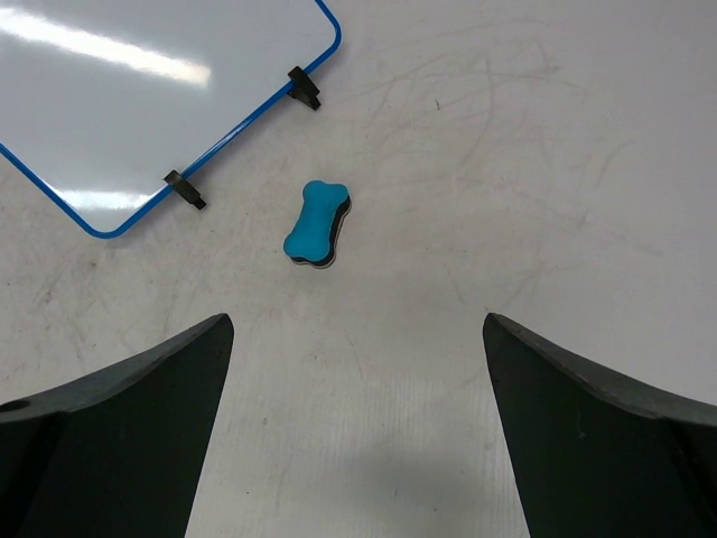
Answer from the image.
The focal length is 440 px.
Does the point at <262, 438> fall at a range of less than 20 centimetres from the camera? True or false? false
how far is the point at <103, 333> from the point at <262, 438> in real life
In centimetres, please. ~17.4 centimetres
Need to know the nearer one: the point at <300, 324> or the point at <253, 130>. the point at <300, 324>
What is the direct line distance between the point at <300, 324> and the point at <104, 215> in centimetres? ~19.9 centimetres
